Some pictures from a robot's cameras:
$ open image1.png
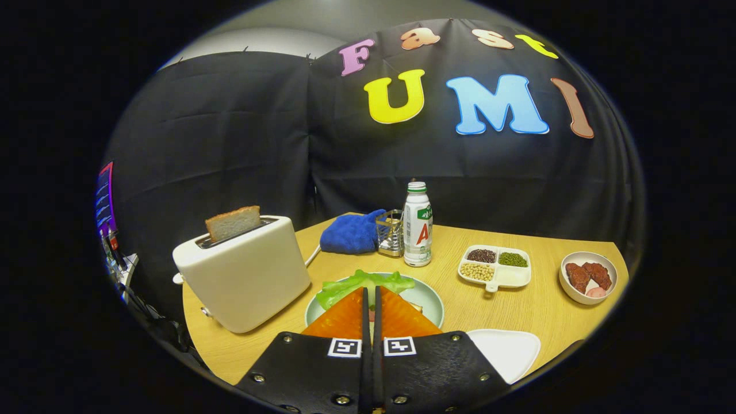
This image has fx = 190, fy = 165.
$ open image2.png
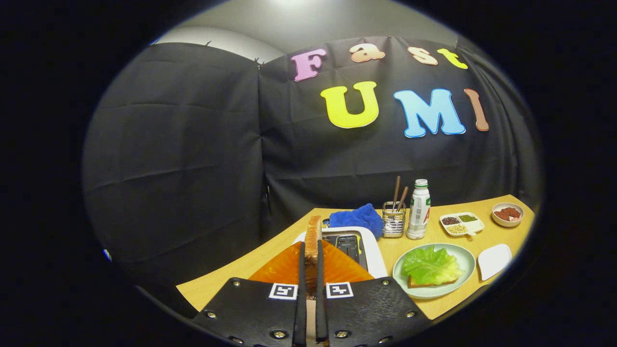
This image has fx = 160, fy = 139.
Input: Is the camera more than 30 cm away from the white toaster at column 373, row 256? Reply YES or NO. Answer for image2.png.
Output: NO.
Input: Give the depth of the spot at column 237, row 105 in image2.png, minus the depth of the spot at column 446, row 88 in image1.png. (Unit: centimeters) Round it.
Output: 24 cm.
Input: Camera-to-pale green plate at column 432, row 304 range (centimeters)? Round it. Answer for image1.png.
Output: ~25 cm.
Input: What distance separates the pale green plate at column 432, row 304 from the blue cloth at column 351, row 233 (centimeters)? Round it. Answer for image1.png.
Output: ~31 cm.
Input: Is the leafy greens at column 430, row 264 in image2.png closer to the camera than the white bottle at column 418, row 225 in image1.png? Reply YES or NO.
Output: YES.
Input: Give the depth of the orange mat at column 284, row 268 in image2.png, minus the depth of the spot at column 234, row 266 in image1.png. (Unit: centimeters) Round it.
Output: -11 cm.
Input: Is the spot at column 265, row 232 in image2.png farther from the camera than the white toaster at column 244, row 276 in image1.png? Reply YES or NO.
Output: YES.
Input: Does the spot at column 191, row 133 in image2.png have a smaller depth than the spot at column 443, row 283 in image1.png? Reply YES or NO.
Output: NO.
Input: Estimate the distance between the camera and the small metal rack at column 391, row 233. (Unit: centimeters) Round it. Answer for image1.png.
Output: ~48 cm.
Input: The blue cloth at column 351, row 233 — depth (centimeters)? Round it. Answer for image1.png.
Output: ~51 cm.
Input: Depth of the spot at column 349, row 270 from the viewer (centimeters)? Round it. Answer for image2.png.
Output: ~8 cm.
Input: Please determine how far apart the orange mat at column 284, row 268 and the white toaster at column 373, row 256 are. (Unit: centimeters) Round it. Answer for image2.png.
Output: ~11 cm.
